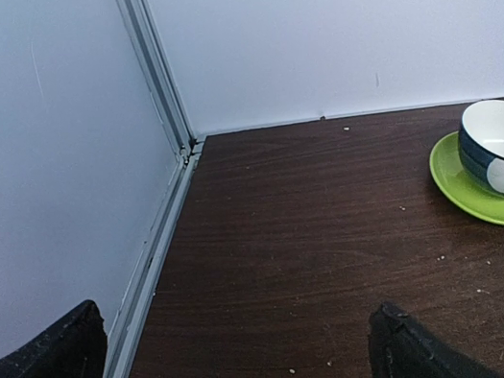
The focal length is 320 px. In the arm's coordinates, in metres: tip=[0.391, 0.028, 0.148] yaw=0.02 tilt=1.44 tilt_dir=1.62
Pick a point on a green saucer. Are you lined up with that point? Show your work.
Green saucer: pixel (495, 209)
Spot straight below the gripper: below the picture
Offset right in the picture ≈ 0.218 m
Offset up in the picture ≈ 0.120 m
Picture right, in the arm's axes = (cos(yaw), sin(yaw)) = (cos(0.02), sin(0.02)) = (1.000, 0.020)
Picture up, in the arm's axes = (-sin(yaw), cos(yaw)) = (-0.020, 1.000)
Move = offset right · picture right + offset up · picture up = 0.218 · (1.000, 0.020) + 0.120 · (-0.020, 1.000) = (0.216, 0.124) m
New position = tip + move = (0.391, 0.028) + (0.216, 0.124) = (0.607, 0.152) m
Distance to move = √(0.216² + 0.124²) = 0.249 m
Lined up (within 0.02 m)? 0.249 ≥ 0.02, so no
